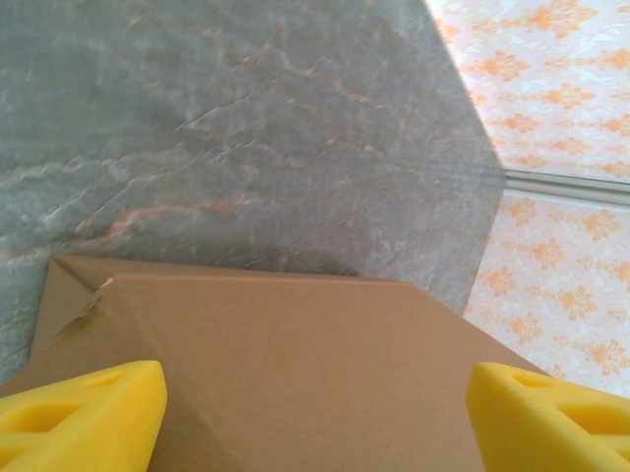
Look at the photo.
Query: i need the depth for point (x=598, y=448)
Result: 2.2 in
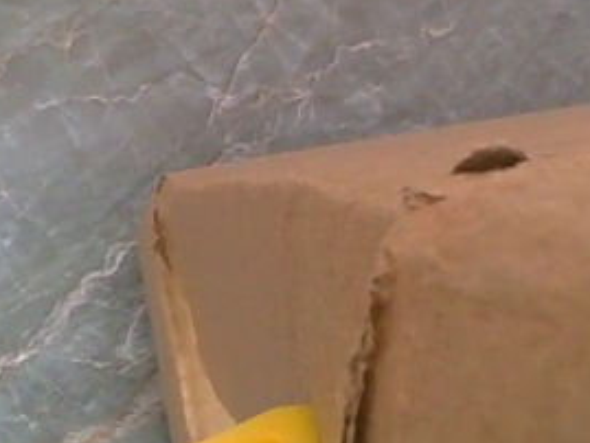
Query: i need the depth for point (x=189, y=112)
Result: 10.9 in
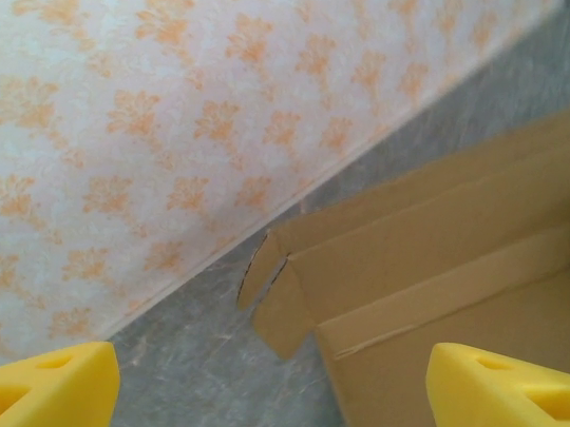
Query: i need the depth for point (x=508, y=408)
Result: 2.6 in
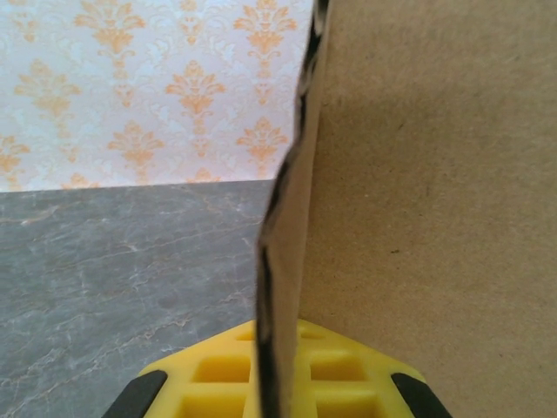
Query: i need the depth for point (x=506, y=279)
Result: 3.3 in
